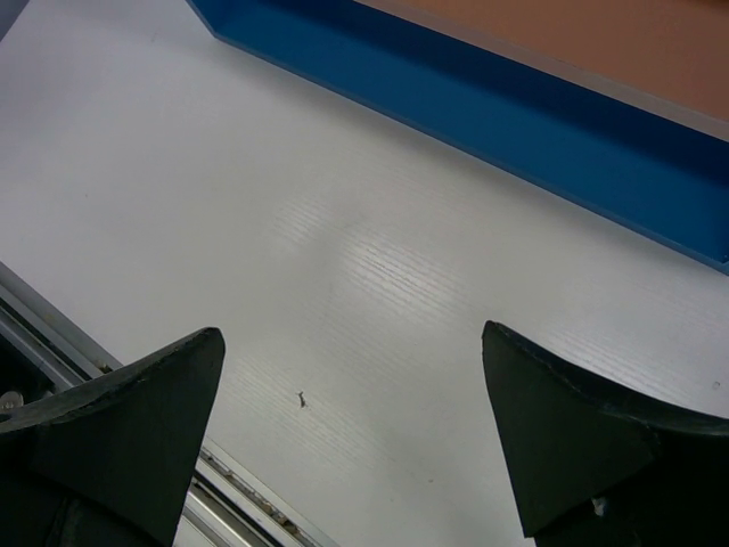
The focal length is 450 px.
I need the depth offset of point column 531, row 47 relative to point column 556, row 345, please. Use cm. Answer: -9.6 centimeters
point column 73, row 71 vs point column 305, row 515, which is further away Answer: Point column 73, row 71
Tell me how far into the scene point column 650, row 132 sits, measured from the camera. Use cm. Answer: 33.2 centimeters
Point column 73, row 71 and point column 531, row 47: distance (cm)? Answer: 50.1 centimeters
